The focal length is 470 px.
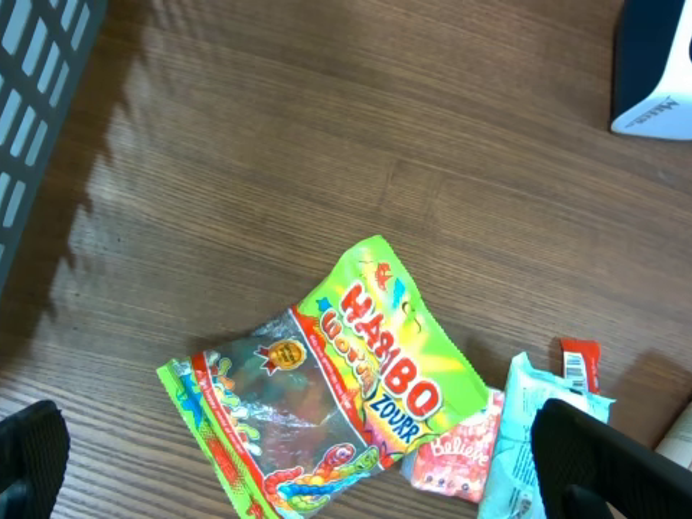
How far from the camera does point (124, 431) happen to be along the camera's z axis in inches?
11.66

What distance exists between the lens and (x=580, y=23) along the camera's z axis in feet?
1.278

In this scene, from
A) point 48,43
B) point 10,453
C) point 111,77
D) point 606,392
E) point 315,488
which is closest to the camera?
point 10,453

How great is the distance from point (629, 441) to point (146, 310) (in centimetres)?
28.8

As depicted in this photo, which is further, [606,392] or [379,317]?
[606,392]

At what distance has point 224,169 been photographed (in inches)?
12.64

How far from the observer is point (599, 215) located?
381 millimetres

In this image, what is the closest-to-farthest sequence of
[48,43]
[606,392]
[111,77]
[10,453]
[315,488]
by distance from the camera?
[10,453] < [48,43] < [315,488] < [111,77] < [606,392]

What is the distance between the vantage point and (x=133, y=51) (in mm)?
313

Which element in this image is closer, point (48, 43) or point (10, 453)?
point (10, 453)

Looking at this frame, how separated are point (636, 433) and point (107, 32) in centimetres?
48.9

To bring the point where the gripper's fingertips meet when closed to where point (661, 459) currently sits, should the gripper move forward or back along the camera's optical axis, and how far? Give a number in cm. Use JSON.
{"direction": "back", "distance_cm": 2.0}

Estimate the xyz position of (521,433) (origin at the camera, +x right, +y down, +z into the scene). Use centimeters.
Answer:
(11.6, 11.6, 32.4)

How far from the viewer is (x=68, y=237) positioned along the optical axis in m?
0.296

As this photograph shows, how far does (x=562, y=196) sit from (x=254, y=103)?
244 mm

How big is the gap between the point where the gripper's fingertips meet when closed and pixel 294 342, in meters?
0.207

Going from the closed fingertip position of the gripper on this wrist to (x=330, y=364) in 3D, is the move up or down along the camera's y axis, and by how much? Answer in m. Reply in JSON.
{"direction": "down", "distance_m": 0.031}

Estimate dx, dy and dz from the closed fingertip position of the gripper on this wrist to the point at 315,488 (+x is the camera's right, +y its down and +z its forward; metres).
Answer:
(-0.010, 0.106, 0.190)

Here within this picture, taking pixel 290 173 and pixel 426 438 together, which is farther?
pixel 290 173

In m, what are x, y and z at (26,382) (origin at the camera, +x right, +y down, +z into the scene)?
(-0.208, 0.080, 0.285)

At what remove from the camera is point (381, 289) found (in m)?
0.297

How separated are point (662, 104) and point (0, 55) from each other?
40.1 cm

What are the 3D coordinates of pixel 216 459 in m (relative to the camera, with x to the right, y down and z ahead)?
(-0.082, 0.127, 0.289)

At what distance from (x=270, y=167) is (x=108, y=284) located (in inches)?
5.35

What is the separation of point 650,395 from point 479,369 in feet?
0.467

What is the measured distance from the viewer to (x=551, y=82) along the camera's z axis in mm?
380

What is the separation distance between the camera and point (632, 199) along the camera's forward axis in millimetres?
389
